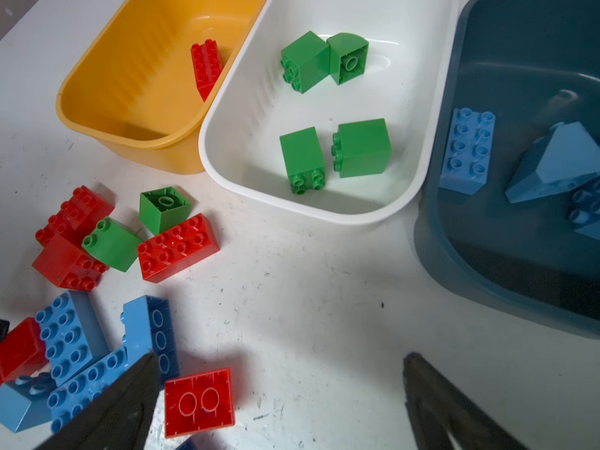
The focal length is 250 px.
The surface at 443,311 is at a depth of 19.6cm.
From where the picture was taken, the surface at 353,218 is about 15.6cm away.
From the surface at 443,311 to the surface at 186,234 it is 21.1cm.
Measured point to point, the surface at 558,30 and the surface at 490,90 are 5.6cm apart.
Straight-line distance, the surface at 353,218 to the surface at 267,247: 9.4cm.
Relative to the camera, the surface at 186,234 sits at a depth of 21.4cm.
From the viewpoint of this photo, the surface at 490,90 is 25.2cm away.
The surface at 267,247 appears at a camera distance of 22.4cm.
